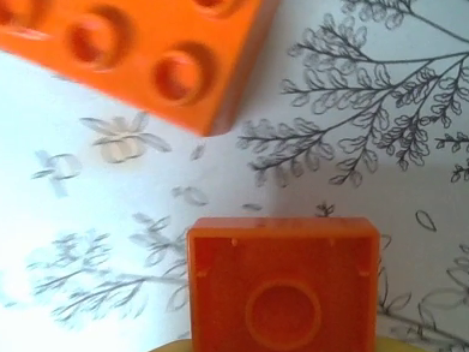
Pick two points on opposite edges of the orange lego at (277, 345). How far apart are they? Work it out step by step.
Real span ≈ 3.2 cm
Edge pixels: (193, 345), (374, 345)
Span in the image = 374 - 193 = 181 px
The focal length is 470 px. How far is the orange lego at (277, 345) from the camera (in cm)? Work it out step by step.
Depth = focal length · real span / span in the image = 470 · 3.2 / 181 = 8.3 cm
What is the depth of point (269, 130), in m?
0.100
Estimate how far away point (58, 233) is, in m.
0.108
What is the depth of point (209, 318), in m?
0.083
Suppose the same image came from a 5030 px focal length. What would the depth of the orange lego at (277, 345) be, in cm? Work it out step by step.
Depth = focal length · real span / span in the image = 5030 · 3.2 / 181 = 88.9 cm
